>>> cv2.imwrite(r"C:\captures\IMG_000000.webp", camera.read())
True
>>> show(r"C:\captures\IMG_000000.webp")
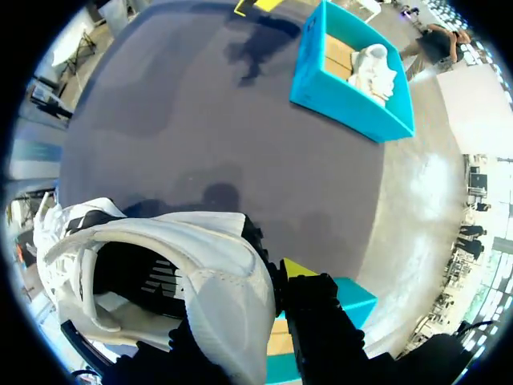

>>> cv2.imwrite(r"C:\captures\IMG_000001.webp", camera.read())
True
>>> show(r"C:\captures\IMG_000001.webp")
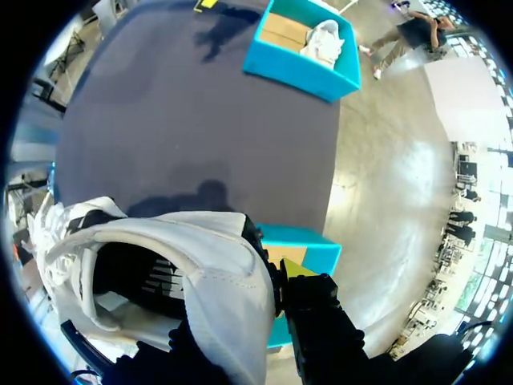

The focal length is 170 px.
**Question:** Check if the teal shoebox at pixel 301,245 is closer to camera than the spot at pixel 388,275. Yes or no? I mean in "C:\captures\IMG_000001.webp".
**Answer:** Yes.

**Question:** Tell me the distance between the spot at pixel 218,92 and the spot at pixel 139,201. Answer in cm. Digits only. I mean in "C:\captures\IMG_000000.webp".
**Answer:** 28.6

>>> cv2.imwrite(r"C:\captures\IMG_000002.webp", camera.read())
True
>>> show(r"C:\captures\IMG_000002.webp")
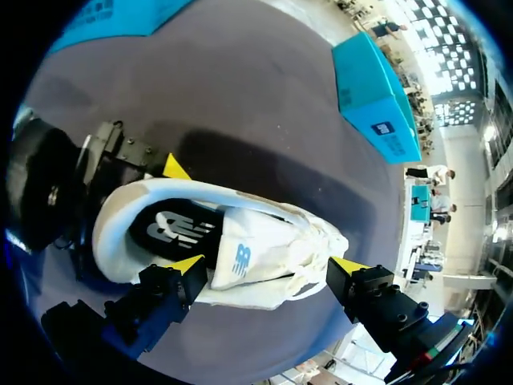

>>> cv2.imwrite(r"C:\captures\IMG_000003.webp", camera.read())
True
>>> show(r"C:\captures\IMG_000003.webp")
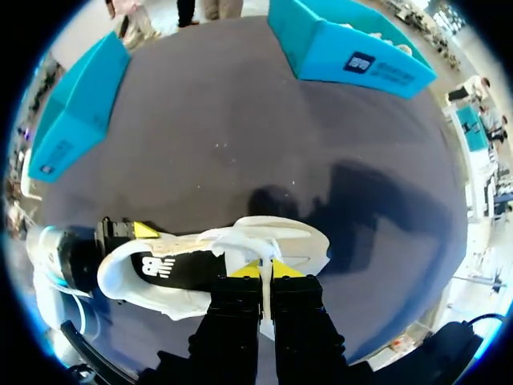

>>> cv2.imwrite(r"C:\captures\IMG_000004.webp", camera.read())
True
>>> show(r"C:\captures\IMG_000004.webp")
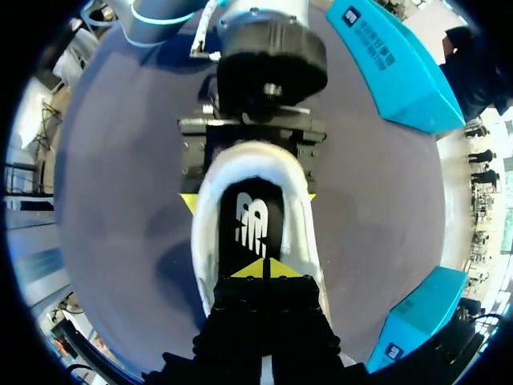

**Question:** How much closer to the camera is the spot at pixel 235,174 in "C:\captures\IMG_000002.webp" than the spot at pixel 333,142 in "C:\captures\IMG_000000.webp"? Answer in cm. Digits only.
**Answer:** 17.2

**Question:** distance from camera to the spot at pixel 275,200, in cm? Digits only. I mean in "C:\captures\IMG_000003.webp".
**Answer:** 23.4

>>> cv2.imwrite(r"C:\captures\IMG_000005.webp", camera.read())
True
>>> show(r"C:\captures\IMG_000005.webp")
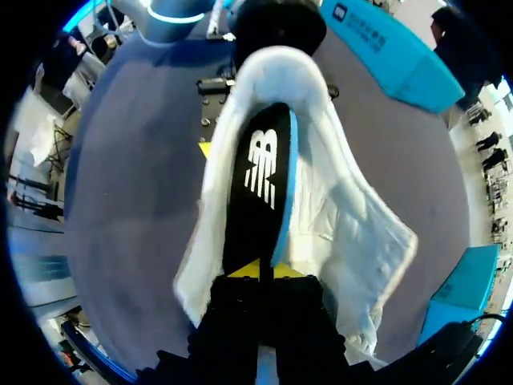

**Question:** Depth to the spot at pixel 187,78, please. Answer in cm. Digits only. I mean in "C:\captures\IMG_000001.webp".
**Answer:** 32.7

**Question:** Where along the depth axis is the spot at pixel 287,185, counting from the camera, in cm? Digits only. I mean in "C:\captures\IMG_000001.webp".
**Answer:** 45.4

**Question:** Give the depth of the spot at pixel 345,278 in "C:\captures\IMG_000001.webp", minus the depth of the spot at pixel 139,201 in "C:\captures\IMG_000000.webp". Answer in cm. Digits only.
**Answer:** 143.5

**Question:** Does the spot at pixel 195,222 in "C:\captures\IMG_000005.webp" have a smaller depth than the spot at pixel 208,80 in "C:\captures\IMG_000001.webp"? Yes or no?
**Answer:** Yes.

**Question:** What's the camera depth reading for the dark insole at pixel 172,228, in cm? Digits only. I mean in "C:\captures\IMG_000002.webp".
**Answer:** 12.8

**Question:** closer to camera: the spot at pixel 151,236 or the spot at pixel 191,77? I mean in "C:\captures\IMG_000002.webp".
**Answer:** spot at pixel 151,236

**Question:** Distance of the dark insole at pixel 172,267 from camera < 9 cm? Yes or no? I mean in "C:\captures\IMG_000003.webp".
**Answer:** No.

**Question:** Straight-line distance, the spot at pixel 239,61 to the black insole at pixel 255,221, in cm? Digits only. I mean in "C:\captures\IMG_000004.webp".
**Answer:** 12.4

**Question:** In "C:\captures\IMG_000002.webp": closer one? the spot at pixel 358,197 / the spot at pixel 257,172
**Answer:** spot at pixel 257,172

